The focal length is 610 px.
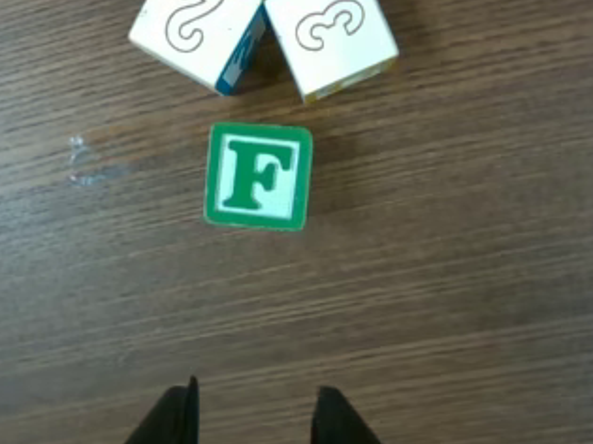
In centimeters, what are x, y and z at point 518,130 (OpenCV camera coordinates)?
(7.1, -3.0, 20.1)

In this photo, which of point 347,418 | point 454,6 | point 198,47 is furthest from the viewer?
point 454,6

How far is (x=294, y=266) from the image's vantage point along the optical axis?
0.209 meters

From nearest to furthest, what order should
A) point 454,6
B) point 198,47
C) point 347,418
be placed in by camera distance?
point 347,418 < point 198,47 < point 454,6

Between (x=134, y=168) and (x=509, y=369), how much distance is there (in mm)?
143

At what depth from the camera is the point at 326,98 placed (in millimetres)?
202

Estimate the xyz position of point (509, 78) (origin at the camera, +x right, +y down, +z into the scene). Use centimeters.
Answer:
(6.8, -4.7, 19.9)

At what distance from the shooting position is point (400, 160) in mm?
203

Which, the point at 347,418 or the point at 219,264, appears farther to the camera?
the point at 219,264

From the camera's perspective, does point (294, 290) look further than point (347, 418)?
Yes

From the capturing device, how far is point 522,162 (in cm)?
20.2

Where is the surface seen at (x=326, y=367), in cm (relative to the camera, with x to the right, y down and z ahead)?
(1.0, 4.9, 21.2)

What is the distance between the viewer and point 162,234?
209 mm

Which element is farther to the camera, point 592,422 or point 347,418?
point 592,422

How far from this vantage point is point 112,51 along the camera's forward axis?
0.667 ft

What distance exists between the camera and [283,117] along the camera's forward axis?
203mm

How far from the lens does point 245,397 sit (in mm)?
214

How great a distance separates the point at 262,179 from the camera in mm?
176

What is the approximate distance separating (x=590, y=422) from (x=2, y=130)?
0.730 feet

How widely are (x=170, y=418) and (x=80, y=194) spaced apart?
147 millimetres

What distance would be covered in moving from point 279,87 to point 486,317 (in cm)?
10.2

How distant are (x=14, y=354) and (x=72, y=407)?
0.093 ft
